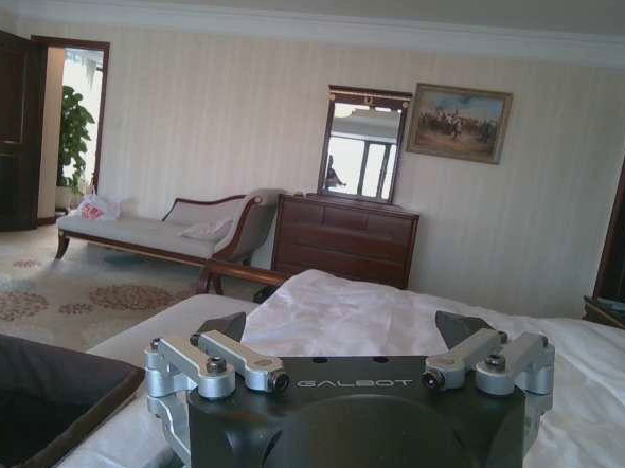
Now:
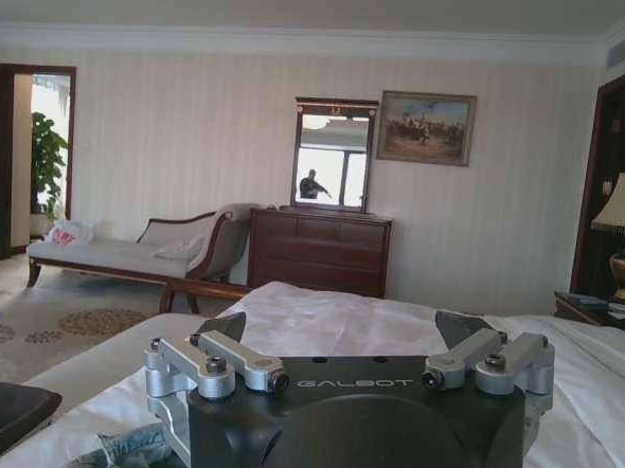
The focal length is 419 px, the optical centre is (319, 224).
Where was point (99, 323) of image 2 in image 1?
[127, 298]
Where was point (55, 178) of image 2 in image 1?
[81, 152]
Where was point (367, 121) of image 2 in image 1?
[397, 112]
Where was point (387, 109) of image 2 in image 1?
[420, 102]
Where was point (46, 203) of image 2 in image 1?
[71, 177]
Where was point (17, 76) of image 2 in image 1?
[50, 49]
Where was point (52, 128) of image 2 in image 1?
[80, 102]
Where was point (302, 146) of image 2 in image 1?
[332, 134]
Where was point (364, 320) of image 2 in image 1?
[407, 313]
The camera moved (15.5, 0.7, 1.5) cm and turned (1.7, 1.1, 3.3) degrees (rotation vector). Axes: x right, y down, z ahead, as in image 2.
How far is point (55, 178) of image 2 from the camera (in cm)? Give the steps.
In image 1: (81, 152)
Lens distortion: small
With the camera's turn undone = (81, 152) rotated by (-1.7, -1.1, -3.3) degrees = (68, 178)
Shift in x = 68 - 55 = 13 px
Pixels from centre = 68 - 319 = -251 px
Depth = (focal length * move right - pixels from centre * move ahead) / shift = (419 * 15.5 - (-251) * 1.5) / 13 = (6494.5 - (-376.5)) / 13 = 6871 / 13 = 528.5 cm
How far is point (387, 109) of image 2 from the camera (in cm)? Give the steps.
In image 1: (420, 102)
Lens distortion: small
With the camera's turn undone = (420, 102) rotated by (-1.7, -1.1, -3.3) degrees = (404, 111)
Shift in x = 404 - 387 = 17 px
Pixels from centre = 404 - 319 = 85 px
Depth = (focal length * move right - pixels from centre * move ahead) / shift = (419 * 15.5 - 85 * 1.5) / 17 = (6494.5 - 127.5) / 17 = 6367 / 17 = 374.5 cm
